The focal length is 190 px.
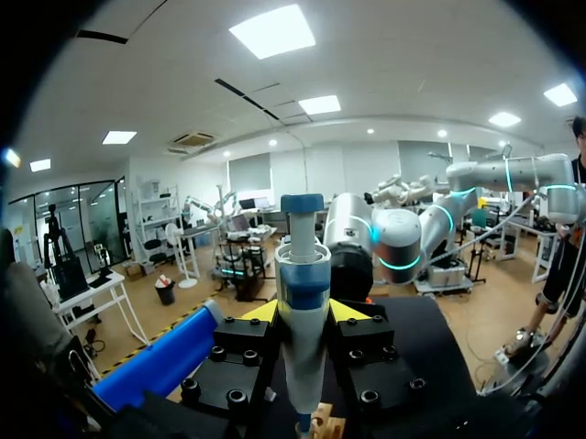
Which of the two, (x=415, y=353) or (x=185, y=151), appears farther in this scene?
(x=185, y=151)

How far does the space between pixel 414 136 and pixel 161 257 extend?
19.476 ft

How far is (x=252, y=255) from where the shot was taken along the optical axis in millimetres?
2779

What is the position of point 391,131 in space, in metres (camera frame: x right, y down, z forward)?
(2.243, -2.080, 3.783)

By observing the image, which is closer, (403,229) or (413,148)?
(403,229)

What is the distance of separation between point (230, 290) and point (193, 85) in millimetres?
2660

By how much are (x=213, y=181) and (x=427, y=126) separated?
19.953 ft

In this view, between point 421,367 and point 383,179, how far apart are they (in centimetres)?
512.6

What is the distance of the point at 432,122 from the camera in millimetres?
2715

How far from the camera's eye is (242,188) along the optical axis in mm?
6173

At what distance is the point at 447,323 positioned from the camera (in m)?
0.422

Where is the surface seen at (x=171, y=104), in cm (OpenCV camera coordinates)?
(-165.2, -157.0, 189.4)

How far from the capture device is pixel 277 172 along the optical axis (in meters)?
5.667

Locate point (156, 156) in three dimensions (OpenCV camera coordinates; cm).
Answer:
(-342.4, -161.6, 380.8)

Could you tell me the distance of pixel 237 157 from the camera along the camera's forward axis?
5712mm

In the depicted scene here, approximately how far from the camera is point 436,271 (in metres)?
1.625

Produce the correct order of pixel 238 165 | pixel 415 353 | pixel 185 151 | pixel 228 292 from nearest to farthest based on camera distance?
pixel 415 353, pixel 228 292, pixel 185 151, pixel 238 165

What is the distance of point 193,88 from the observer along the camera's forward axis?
67.81 inches

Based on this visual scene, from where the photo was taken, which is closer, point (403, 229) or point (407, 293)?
point (403, 229)

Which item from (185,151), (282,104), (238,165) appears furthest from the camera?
(238,165)

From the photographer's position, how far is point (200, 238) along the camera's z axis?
5002 mm

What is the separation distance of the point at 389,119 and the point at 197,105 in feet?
10.736

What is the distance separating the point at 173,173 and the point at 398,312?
214.00 inches
